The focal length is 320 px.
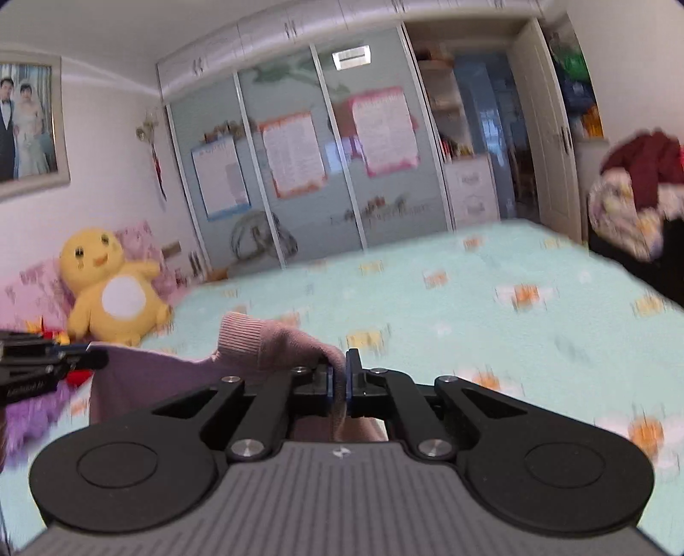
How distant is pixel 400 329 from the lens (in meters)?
0.829

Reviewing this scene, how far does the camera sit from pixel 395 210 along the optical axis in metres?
2.346

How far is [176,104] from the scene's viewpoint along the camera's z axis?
217.3cm

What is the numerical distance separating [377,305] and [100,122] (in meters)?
2.121

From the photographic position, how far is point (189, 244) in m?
2.449

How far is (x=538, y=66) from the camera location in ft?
5.922

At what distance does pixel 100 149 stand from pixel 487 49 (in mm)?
3394

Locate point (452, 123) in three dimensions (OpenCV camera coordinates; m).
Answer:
(0.946, -1.361, 2.438)

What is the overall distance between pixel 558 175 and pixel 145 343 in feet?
10.175

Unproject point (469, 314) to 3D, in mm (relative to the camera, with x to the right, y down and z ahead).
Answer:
(332, 92, 796)

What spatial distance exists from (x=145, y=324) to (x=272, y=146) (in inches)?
64.72

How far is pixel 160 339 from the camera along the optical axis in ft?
3.821

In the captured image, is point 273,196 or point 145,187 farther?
point 273,196

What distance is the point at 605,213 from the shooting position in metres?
1.138

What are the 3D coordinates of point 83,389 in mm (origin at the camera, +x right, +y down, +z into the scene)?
(-982, 416, 844)

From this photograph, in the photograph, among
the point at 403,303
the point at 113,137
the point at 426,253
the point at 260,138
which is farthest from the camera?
the point at 260,138

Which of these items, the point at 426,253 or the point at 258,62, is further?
the point at 258,62

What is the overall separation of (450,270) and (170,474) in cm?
113.9

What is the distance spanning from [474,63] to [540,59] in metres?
0.951

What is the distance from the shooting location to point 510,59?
7.568 feet

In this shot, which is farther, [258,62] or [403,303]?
[258,62]

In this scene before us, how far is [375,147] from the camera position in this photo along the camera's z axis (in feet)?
7.214

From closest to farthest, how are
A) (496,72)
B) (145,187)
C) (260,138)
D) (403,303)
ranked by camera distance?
(403,303) < (145,187) < (260,138) < (496,72)
